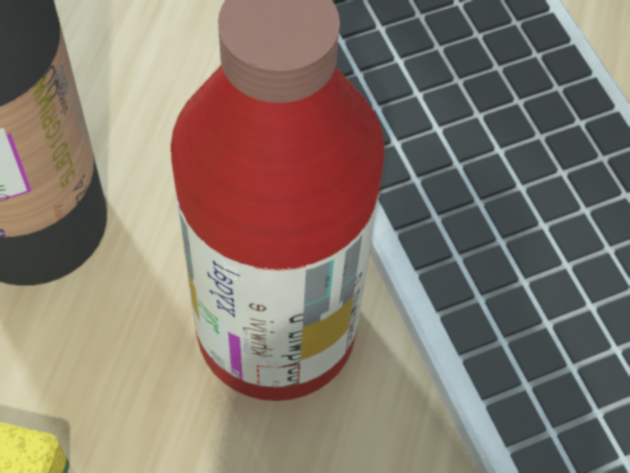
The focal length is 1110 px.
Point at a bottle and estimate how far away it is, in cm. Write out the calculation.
Location: (277, 199)
Edge pixels: (176, 200), (377, 200)
Size in pixels = 377 − 176 = 201 px
Real size ≈ 5.8 cm
Distance from the camera = focal length × real size / size in pixels = 1110 × 5.8 / 201 = 32.0 cm
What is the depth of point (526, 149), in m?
0.455
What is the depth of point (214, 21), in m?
0.504
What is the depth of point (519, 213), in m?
0.441
